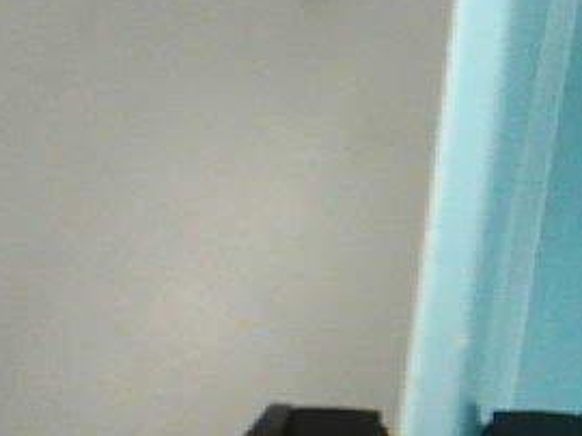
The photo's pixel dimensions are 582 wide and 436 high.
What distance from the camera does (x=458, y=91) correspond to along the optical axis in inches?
5.45

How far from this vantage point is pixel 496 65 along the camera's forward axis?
0.430 ft

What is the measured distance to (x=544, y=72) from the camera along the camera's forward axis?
235 millimetres

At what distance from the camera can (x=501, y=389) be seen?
21.4 centimetres

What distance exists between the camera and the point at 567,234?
0.23m

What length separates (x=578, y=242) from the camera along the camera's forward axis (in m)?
0.23

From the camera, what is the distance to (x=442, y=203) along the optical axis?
13.6 centimetres
